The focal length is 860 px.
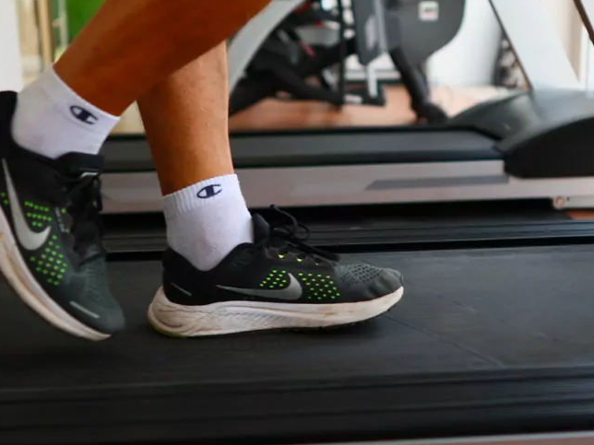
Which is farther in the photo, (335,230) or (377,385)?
(335,230)

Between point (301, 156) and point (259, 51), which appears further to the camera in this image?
point (259, 51)

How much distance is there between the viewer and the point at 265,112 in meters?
5.19

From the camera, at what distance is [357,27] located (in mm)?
4461

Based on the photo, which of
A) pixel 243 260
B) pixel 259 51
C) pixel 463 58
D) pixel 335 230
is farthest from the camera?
pixel 463 58

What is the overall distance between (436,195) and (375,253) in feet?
3.23

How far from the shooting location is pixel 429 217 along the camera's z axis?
2.59 m

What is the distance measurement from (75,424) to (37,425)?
0.04m

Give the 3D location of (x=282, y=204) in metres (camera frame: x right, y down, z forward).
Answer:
(-0.04, -0.05, 2.51)

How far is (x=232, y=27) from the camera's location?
0.90 meters

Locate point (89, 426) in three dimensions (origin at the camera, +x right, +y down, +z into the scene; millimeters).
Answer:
(-208, 204, 871)

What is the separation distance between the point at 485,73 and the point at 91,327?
22.2 feet

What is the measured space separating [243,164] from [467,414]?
1.72 metres

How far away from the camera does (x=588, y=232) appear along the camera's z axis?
168cm

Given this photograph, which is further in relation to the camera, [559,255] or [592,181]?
[592,181]

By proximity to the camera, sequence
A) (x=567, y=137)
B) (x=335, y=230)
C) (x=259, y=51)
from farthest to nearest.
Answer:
(x=259, y=51)
(x=567, y=137)
(x=335, y=230)

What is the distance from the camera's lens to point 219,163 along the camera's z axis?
1.12 metres

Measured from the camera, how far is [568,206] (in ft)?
8.71

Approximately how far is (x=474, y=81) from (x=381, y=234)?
19.5ft

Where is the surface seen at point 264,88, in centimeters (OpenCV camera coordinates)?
(-17, -71, 458)

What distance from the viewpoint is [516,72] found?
22.0ft

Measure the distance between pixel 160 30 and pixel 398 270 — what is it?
0.71 meters

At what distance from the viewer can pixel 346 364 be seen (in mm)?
1011
